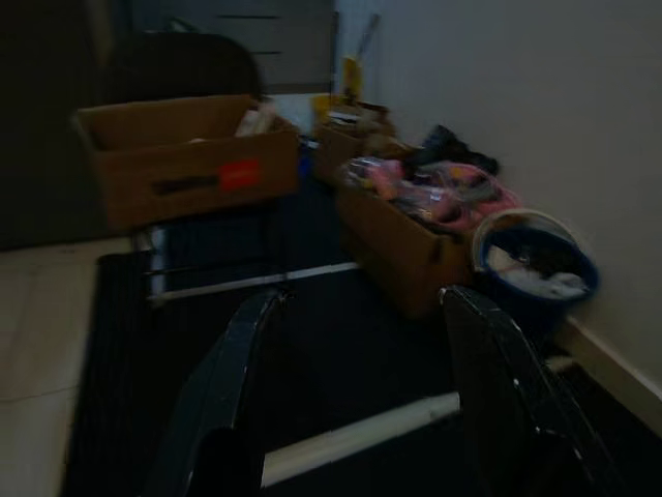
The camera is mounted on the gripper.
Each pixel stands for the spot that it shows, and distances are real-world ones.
<question>What's the straight distance from the spot at pixel <260, 157> over to the spot at pixel <367, 424>?</question>
<answer>about 26.2 inches</answer>
<question>What's the straight distance from the spot at pixel <250, 195> over to the spot at pixel <109, 362>?</question>
<answer>about 22.6 inches</answer>
<question>What's the straight distance from the spot at pixel <95, 163> over to the spot at pixel <574, 349>?</question>
<answer>about 50.3 inches</answer>
<question>What's the depth to the spot at pixel <574, 349>?</question>
<answer>about 46.4 inches</answer>
<question>Could you estimate how far the spot at pixel <250, 195> is from the camera?</question>
<answer>about 41.3 inches</answer>
<question>What's the camera's distance to the spot at pixel <260, 157>?</question>
<answer>about 39.5 inches</answer>
<question>Let me know the depth of the spot at pixel <95, 163>.</question>
<answer>about 33.6 inches</answer>
<question>Is the spot at pixel <499, 287> more distant from the camera than 20 inches? True or false?</question>
<answer>true</answer>
